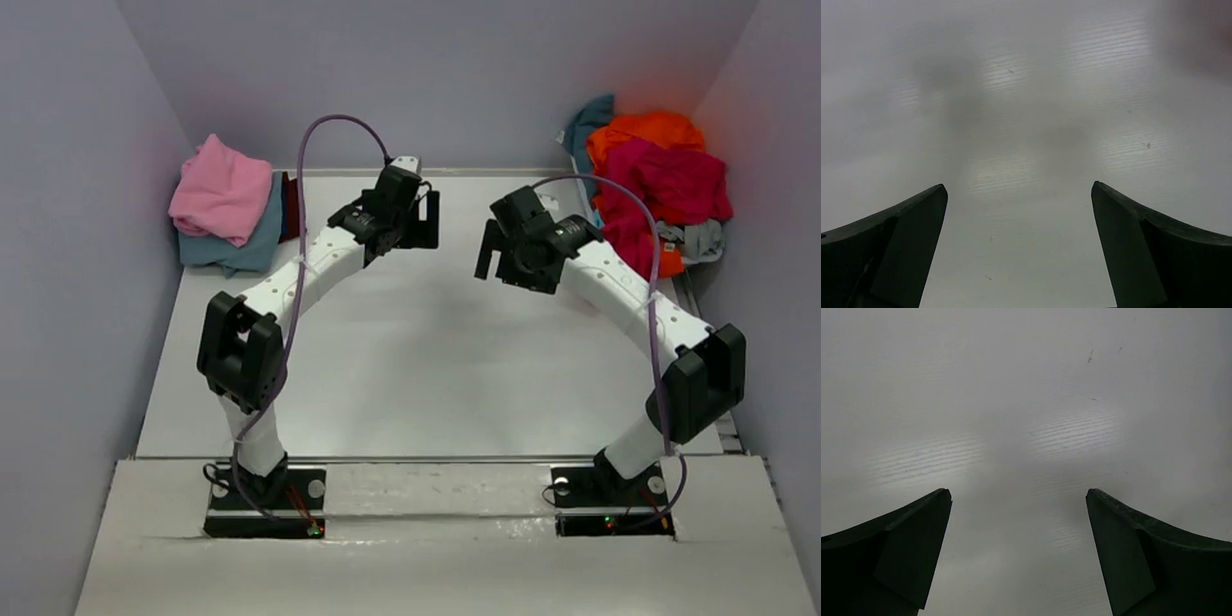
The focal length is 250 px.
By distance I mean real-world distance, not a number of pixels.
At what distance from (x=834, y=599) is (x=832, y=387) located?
0.980 feet

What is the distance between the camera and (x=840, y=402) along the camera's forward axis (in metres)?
0.28

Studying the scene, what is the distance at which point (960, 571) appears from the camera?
0.31m

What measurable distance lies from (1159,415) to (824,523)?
429 mm

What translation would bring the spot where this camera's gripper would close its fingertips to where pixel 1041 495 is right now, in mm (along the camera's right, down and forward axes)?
(22, 21, 165)

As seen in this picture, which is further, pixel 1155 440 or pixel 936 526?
pixel 1155 440

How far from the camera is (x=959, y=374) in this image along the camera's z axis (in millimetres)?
295

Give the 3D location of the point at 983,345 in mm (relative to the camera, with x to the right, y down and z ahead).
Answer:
(-53, -143, 297)

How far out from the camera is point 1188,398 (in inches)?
13.14

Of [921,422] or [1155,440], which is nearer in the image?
[921,422]

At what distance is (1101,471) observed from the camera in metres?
0.32

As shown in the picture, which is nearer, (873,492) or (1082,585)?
(873,492)

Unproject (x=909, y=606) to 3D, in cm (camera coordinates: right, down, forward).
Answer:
(-4.7, 5.6, 9.8)

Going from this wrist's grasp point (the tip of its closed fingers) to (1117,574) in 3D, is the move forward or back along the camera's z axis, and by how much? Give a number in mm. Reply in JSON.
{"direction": "back", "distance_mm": 48}

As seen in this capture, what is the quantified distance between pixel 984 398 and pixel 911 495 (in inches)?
5.68

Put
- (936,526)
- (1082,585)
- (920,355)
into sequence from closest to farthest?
1. (936,526)
2. (920,355)
3. (1082,585)

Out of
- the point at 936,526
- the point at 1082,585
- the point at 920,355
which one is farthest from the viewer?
the point at 1082,585

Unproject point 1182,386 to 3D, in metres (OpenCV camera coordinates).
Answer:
(0.205, -0.105, 0.332)

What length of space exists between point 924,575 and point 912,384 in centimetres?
24.4

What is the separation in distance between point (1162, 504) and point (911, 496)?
1.056 ft

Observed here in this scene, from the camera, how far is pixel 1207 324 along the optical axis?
1.090 ft

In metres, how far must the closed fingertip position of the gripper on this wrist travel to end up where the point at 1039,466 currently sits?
0.17

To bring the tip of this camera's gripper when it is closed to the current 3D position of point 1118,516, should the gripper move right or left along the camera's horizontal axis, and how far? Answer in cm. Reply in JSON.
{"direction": "right", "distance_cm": 4.2}

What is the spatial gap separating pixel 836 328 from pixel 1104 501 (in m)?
0.34

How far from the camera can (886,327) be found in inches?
11.13

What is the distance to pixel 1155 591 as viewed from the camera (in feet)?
0.23

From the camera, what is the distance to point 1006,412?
0.30 m
